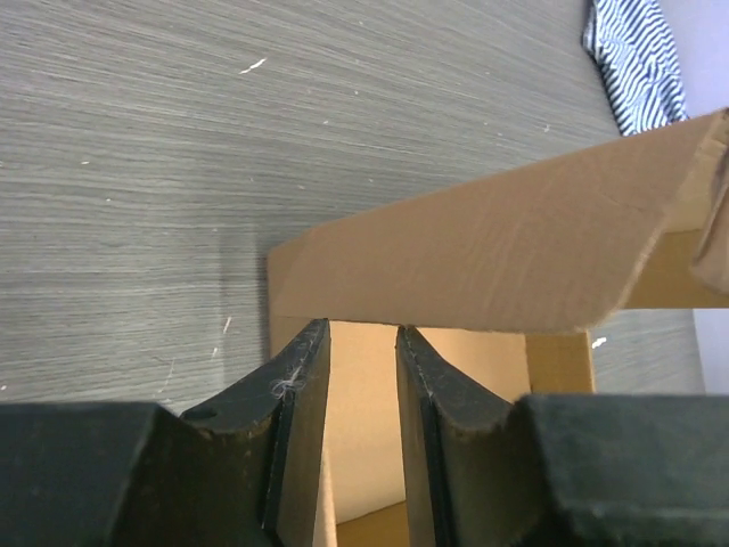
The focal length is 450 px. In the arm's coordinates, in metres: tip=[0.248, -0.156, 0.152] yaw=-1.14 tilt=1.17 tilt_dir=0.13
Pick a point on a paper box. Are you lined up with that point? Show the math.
Paper box: at (507, 262)
Spot straight below the gripper: (223, 340)
Error right in the picture ≈ 0.022 m
Error up in the picture ≈ 0.017 m
Picture right, in the arm's axes = (cos(yaw), sin(yaw)) = (cos(-1.14), sin(-1.14)) = (0.418, -0.909)
Picture up, in the arm's axes = (-sin(yaw), cos(yaw)) = (0.909, 0.418)
Move = error right × picture right + error up × picture up = 0.022 × (0.418, -0.909) + 0.017 × (0.909, 0.418) = (0.025, -0.013) m
Target = tip + move = (0.248, -0.156) + (0.025, -0.013) = (0.273, -0.169) m
Distance to move = √(0.025² + (-0.013)²) = 0.028 m
Lined up (within 0.02 m)? 0.028 ≥ 0.02, so no
